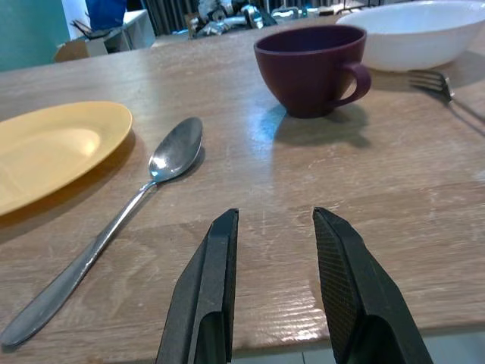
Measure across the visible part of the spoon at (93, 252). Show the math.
Actual span ≈ 19.5 cm
Edges: (15, 347), (201, 124)
Apparent span = √((201 - 15)² + (347 - 124)²) = 290 px
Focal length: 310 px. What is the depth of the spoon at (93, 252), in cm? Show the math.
Depth = focal length × actual span / apparent span = 310 × 19.5 / 290 = 20.8 cm
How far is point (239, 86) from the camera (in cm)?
37.0
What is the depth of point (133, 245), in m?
0.182
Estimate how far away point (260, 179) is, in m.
0.216
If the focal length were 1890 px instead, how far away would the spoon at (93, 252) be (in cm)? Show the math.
Depth = focal length × actual span / apparent span = 1890 × 19.5 / 290 = 127.1 cm
